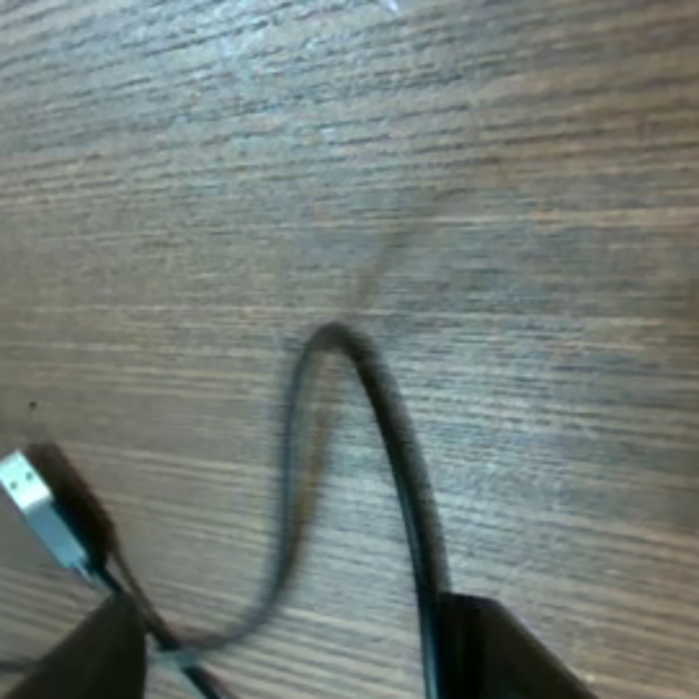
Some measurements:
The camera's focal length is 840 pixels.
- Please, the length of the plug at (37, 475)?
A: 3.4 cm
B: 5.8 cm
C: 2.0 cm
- A
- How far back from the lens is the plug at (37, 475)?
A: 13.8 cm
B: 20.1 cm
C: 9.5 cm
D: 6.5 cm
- B
